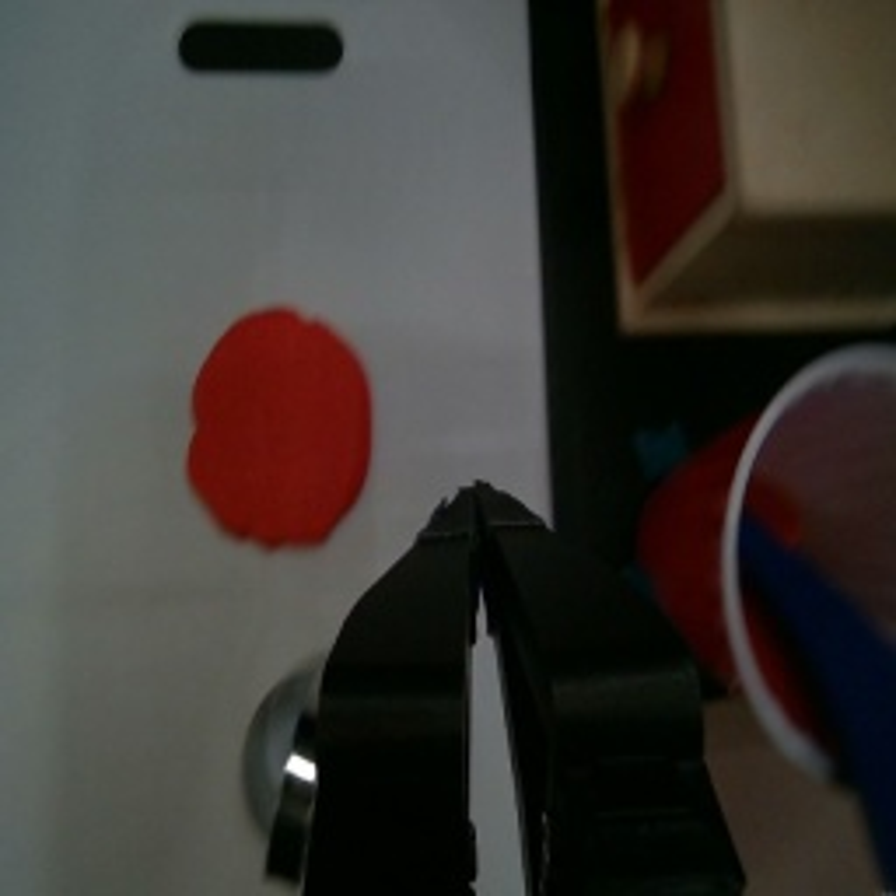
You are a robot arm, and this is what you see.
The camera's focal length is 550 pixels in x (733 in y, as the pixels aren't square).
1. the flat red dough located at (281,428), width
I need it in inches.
About 3.1 in.
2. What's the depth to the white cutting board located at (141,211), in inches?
About 10.2 in.
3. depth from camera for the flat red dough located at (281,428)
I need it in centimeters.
About 24.7 cm.
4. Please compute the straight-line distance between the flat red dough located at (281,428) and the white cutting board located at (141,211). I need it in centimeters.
About 10.6 cm.
